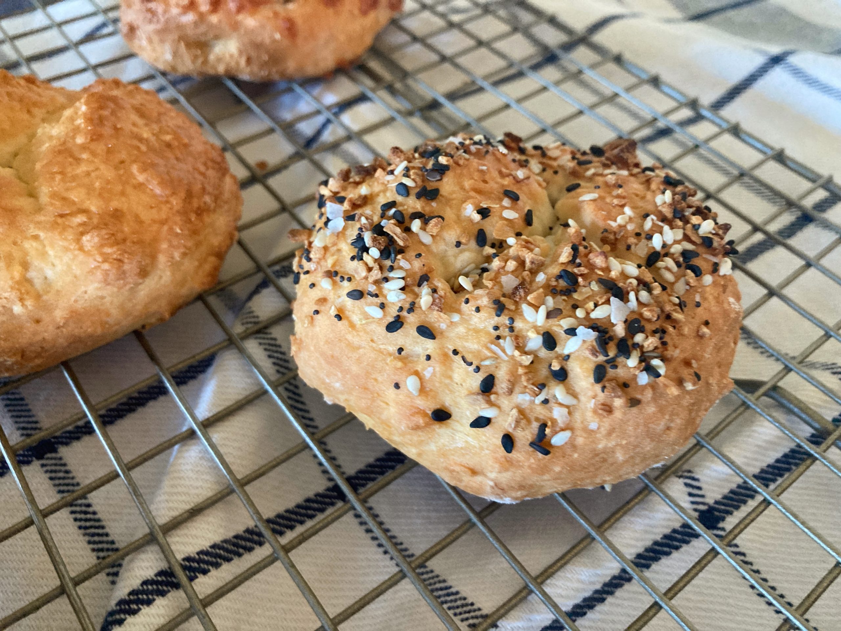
[request] How wide does the golden brown bagel located at [517, 310] measure (cm)?
[reply] 9.0 centimeters
[request] How far into the scene is the golden brown bagel located at [517, 310], counting from the camera (cm)?
[reply] 18.7 centimeters
